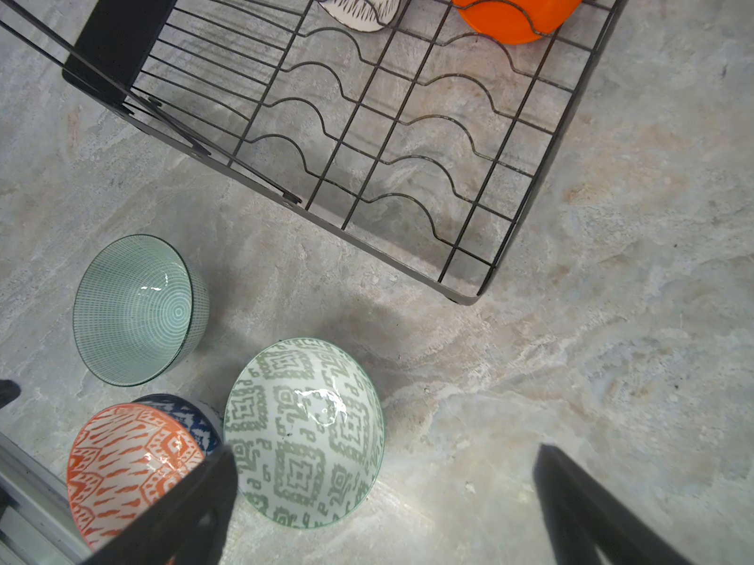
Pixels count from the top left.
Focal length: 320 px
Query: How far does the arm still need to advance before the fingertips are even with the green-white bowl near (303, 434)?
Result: Approx. 12 centimeters
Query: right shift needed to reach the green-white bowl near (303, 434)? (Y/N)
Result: N
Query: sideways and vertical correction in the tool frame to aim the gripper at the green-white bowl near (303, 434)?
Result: Left 7 centimeters and down 14 centimeters
